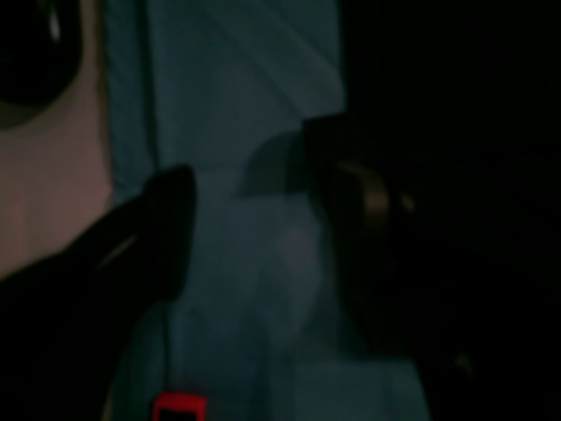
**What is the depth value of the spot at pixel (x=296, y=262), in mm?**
Roughly 179 mm.

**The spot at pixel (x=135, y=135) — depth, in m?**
It's about 0.183 m away.

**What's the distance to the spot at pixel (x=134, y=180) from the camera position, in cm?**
It's 18.4 cm away.

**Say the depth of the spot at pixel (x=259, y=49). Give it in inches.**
6.9 in from the camera.

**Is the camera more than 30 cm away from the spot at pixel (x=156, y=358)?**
no

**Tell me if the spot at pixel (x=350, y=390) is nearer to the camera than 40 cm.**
yes

